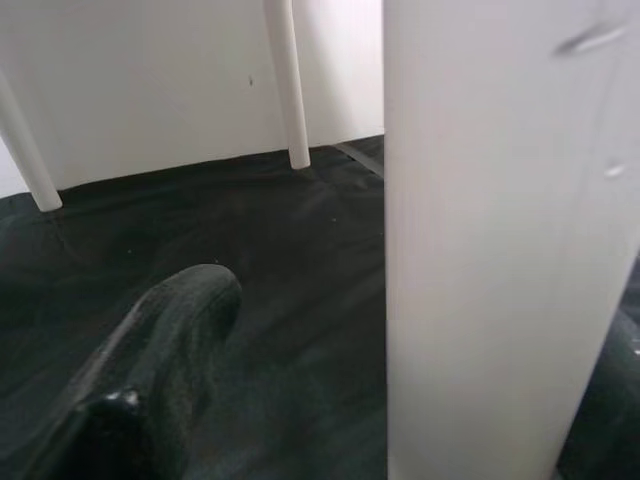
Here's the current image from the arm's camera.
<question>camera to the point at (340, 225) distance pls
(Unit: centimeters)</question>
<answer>33.9 cm</answer>
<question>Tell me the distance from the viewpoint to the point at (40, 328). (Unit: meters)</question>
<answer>0.239 m</answer>
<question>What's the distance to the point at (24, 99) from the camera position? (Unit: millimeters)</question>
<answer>446 mm</answer>
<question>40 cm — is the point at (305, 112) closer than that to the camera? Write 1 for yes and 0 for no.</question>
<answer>0</answer>
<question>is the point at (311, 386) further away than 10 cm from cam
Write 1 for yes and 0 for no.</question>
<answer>1</answer>
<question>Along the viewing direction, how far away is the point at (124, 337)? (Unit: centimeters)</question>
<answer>6.4 cm</answer>
